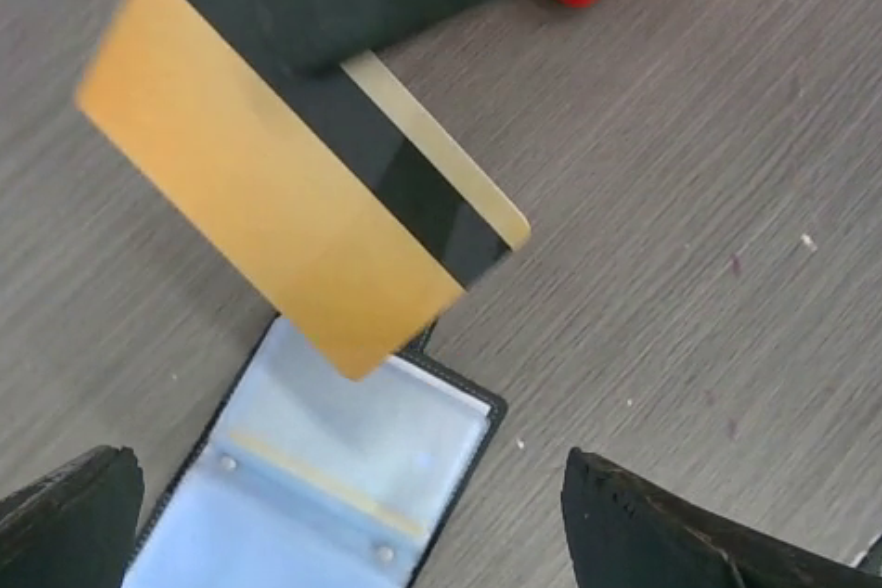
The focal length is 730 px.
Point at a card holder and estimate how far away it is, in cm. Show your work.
Location: (286, 540)
Edges: (187, 460), (413, 581)
Size in pixels = √((413 - 187)² + (581 - 460)²) = 256 px
Physical size ≈ 10.0 cm
Depth = focal length · physical size / size in pixels = 730 · 10.0 / 256 = 28.5 cm
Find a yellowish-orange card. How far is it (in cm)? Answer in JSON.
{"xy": [324, 182], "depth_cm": 14.0}
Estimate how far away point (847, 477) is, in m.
0.292
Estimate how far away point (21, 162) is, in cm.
33.0
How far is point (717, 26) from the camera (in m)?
0.343
